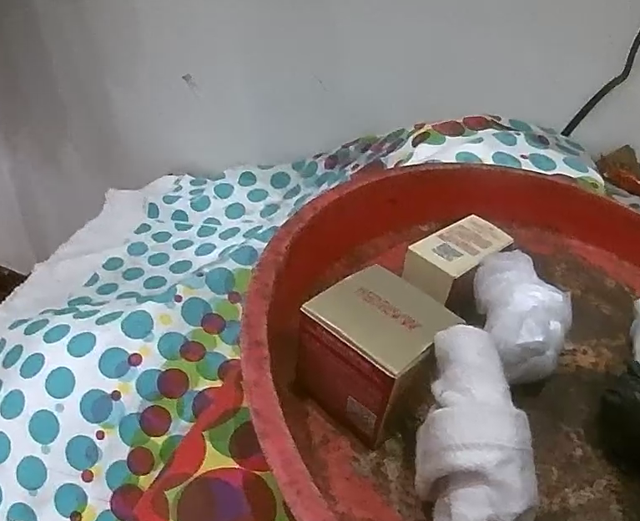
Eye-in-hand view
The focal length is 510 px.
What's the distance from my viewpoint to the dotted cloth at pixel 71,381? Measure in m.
Around 0.331 meters
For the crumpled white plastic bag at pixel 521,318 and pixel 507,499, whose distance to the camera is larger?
The crumpled white plastic bag at pixel 521,318
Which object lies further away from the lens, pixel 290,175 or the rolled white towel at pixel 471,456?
Pixel 290,175
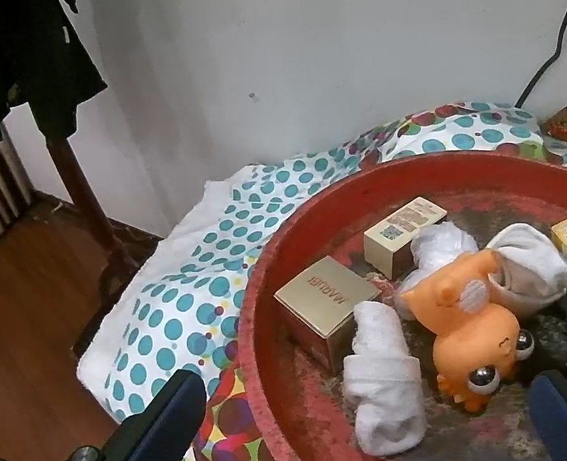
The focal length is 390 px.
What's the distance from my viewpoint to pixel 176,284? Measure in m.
Around 0.475 meters
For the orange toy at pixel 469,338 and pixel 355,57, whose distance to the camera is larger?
Pixel 355,57
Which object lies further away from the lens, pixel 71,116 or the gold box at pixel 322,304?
Pixel 71,116
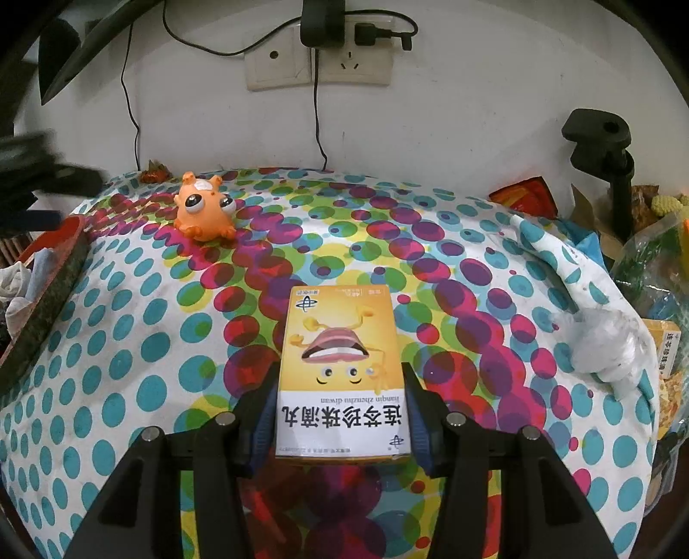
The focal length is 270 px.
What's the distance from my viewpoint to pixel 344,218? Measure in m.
Around 0.232 meters
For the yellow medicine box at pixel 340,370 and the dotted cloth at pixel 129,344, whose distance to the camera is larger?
The dotted cloth
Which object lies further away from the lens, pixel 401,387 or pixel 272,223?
Pixel 272,223
